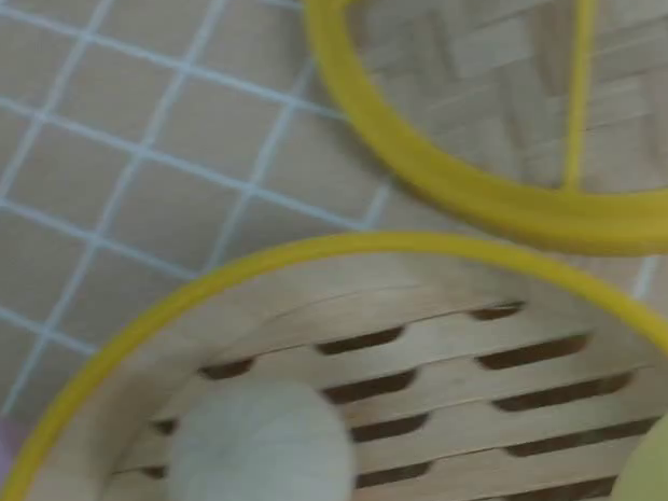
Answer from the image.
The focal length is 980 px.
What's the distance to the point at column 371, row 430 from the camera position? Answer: 282 millimeters
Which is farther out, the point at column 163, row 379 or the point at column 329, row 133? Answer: the point at column 329, row 133
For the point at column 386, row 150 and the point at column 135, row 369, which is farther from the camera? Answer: the point at column 386, row 150
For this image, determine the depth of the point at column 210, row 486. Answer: 254 millimeters
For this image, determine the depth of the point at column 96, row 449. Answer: 283 millimeters
